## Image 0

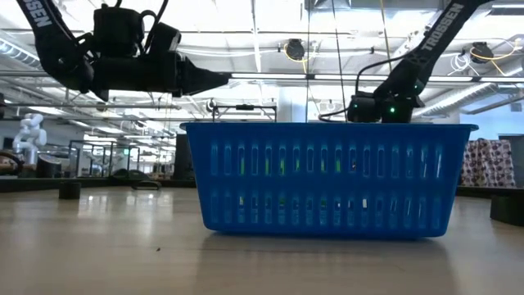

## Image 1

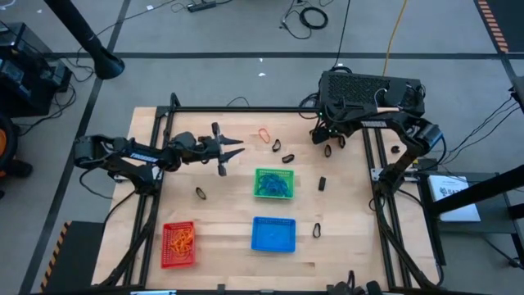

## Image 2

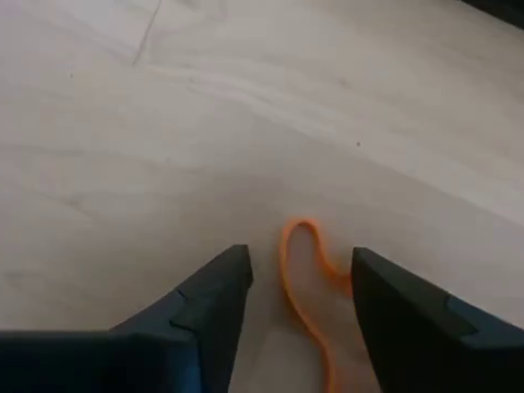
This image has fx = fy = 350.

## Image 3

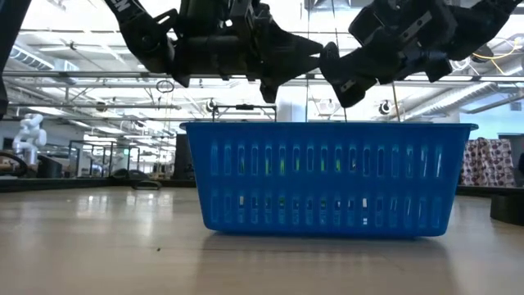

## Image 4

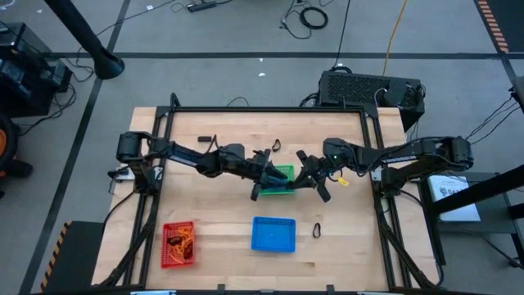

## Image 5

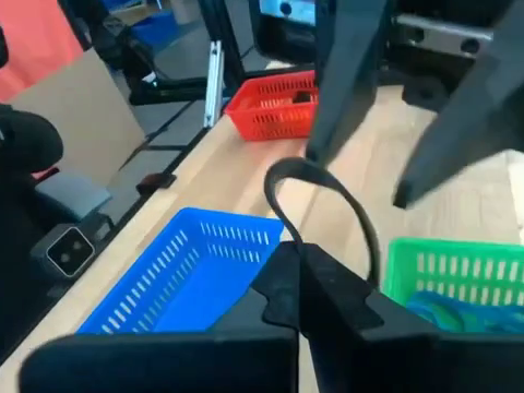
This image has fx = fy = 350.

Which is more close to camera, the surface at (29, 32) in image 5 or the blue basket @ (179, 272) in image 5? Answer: the blue basket @ (179, 272) in image 5
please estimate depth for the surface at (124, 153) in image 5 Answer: about 98.6 inches
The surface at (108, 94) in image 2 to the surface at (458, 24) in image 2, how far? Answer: about 4.2 inches
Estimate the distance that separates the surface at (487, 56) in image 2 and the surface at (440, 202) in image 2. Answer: about 1.9 inches
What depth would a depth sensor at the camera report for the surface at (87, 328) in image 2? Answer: about 3.8 inches
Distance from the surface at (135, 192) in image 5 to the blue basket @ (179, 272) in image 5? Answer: about 8.4 inches
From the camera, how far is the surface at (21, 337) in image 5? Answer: about 13.6 inches
